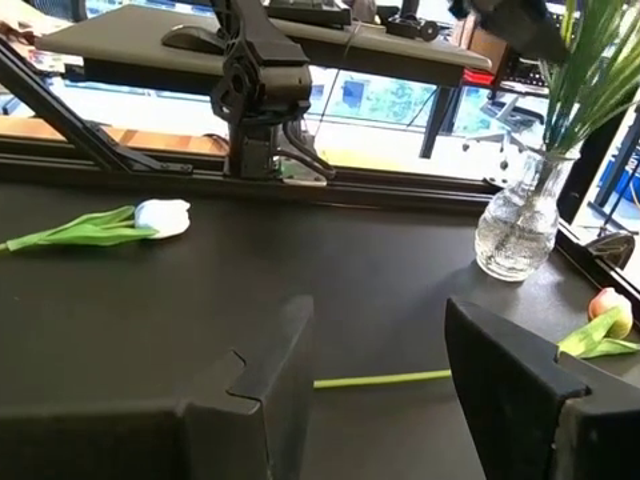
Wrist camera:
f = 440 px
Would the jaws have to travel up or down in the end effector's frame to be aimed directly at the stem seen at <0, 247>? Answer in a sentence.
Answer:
For pointing at the stem seen at <0, 247>, the required vertical shift in the gripper's frame is down.
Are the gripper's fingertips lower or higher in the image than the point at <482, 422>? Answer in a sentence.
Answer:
In the image, the gripper's fingertips appear higher than the point at <482, 422>.
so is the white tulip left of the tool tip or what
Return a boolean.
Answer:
true
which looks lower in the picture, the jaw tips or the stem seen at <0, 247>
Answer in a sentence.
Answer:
The jaw tips are lower in the picture.
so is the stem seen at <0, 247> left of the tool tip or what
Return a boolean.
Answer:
true
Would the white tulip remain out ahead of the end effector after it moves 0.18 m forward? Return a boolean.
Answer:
true
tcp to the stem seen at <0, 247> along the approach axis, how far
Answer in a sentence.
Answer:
The gripper's remaining advance to be level with the stem seen at <0, 247> is 0.219 m.
